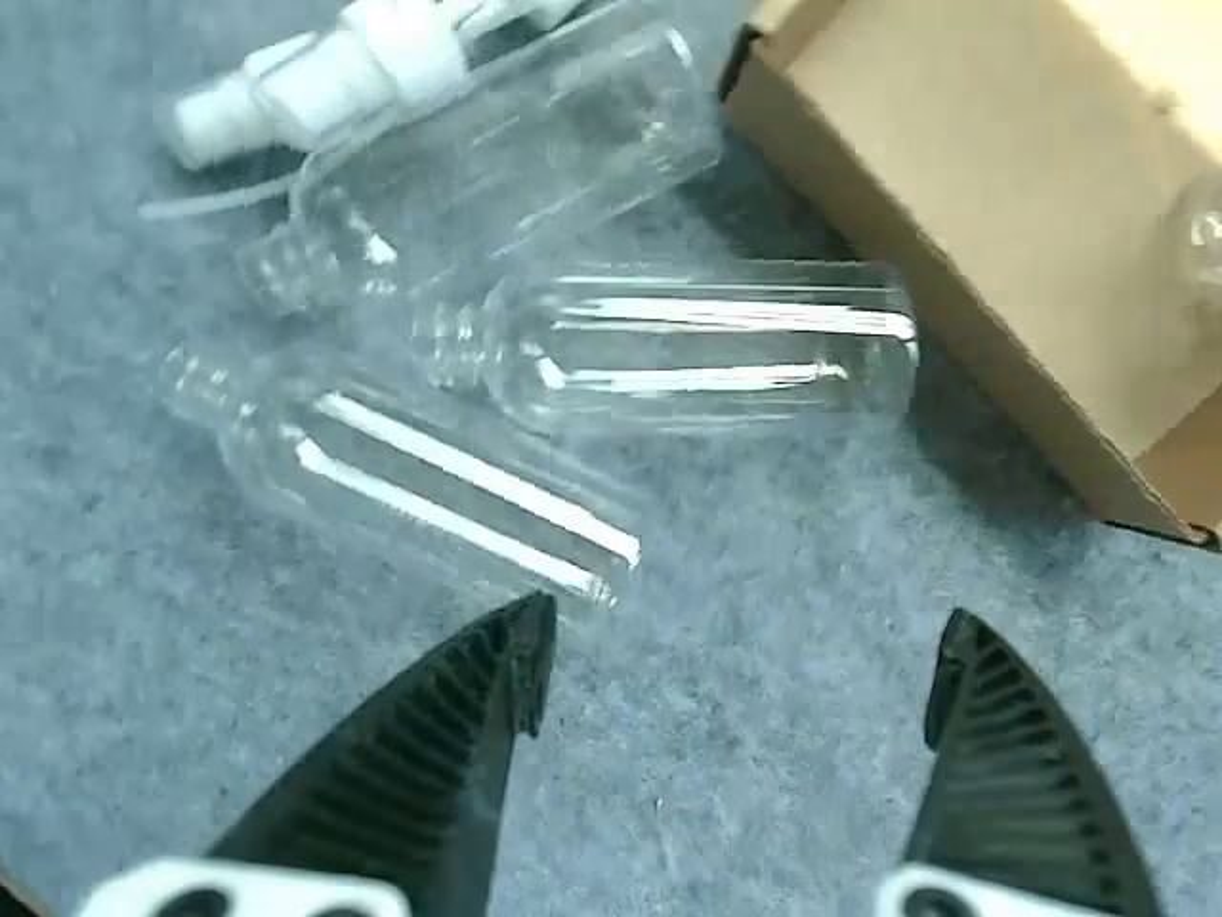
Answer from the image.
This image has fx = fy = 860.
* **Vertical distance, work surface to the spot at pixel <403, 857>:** 6 in.
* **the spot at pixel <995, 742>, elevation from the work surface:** 5 in.
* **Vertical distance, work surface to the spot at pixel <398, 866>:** 6 in.
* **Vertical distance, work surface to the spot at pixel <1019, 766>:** 5 in.
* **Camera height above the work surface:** 9 in.
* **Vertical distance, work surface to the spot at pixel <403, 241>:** 0 in.
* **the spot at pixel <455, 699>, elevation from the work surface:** 5 in.
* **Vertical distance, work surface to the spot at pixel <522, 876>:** 0 in.
